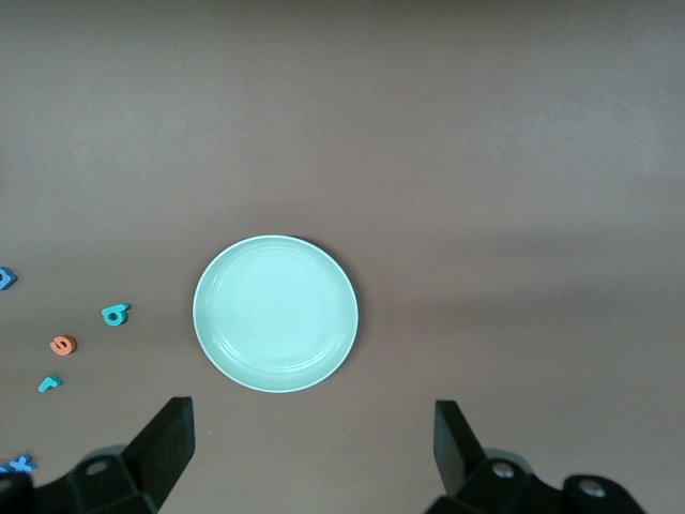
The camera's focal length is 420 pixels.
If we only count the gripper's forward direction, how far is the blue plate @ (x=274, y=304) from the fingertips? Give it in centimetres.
About 35.1 centimetres

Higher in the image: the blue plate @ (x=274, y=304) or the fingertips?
The blue plate @ (x=274, y=304)

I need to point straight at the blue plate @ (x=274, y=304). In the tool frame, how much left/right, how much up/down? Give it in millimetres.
Left 74 millimetres / down 38 millimetres

